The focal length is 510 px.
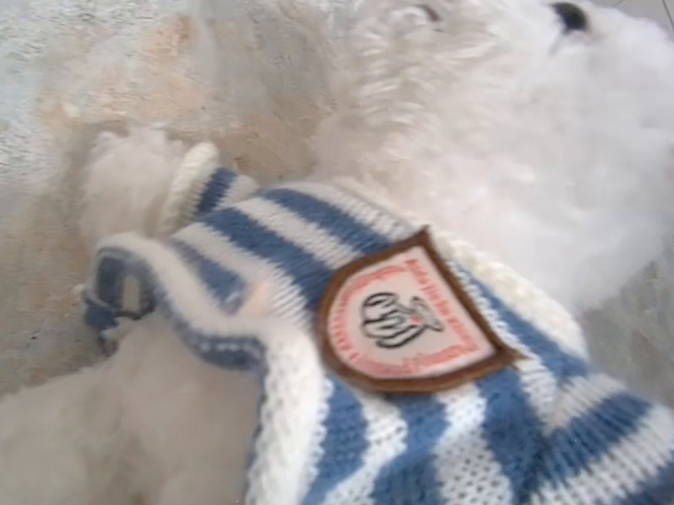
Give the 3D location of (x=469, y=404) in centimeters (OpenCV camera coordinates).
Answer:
(2.4, 2.7, 10.2)

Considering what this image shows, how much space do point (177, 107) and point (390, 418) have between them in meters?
0.162

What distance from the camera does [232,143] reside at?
8.88 inches

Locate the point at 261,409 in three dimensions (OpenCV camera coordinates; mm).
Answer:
(-14, 25, 86)

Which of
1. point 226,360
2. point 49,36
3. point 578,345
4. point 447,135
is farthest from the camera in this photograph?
point 49,36

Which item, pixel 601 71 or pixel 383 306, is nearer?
pixel 383 306

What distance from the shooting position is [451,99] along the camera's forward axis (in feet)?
0.475

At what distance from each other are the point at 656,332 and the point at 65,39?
0.513 meters

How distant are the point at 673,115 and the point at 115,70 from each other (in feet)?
0.604

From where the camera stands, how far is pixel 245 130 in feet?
0.764

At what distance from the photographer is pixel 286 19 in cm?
27.2

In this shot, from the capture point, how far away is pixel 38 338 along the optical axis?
0.491 ft

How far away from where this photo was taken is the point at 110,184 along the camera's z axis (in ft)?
0.545

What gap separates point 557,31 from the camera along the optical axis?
6.12 inches

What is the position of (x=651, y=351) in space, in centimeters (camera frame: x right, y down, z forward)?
(25.6, 7.8, 48.6)

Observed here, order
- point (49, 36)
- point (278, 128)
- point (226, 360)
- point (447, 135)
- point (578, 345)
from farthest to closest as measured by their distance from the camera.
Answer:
1. point (278, 128)
2. point (49, 36)
3. point (447, 135)
4. point (578, 345)
5. point (226, 360)

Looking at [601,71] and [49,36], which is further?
[49,36]

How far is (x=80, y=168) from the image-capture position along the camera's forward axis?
0.567 feet

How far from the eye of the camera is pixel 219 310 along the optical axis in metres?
0.098

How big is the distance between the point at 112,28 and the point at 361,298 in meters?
0.162

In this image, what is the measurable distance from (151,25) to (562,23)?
0.510 ft

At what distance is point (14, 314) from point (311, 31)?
20.9cm

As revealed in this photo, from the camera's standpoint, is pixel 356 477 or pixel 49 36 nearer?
pixel 356 477
